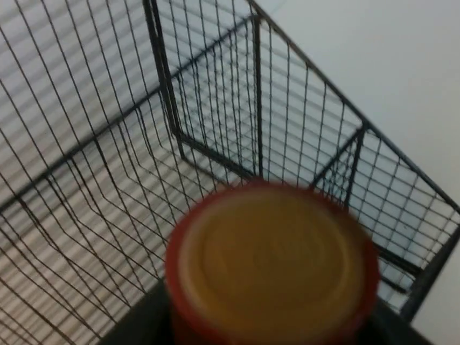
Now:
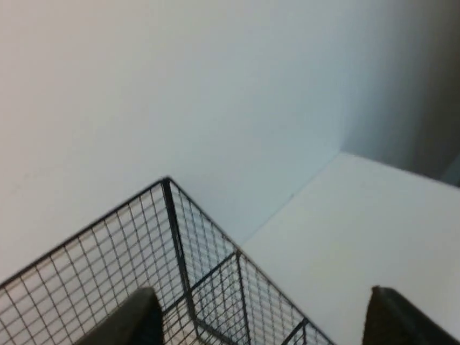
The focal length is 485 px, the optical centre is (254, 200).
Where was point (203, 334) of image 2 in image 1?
[190, 153]
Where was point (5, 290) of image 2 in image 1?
out of view
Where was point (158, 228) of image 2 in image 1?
out of view
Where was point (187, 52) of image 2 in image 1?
out of view
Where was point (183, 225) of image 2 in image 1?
out of view
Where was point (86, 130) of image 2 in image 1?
out of view
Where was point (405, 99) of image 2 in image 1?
out of view
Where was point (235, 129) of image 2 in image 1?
out of view
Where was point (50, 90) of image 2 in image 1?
out of view
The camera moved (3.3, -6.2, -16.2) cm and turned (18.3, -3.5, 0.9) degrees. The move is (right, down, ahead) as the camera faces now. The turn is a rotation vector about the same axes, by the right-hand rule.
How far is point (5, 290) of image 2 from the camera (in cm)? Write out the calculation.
Same point in image 1: out of view, so can't triangulate
Depth ≈ 43.4 cm
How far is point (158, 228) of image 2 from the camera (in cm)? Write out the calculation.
Same point in image 1: out of view, so can't triangulate
Depth ≈ 56.9 cm
